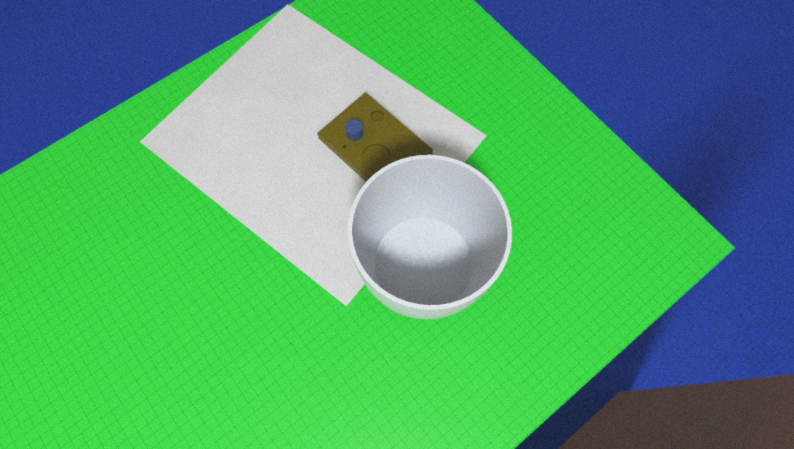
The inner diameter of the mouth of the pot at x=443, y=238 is 13.5 centimetres.
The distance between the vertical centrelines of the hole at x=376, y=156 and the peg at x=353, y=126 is 3.8 centimetres.
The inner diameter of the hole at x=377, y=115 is 1.6 centimetres.
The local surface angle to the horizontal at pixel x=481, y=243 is 77 degrees.
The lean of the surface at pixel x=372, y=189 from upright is 2 degrees.
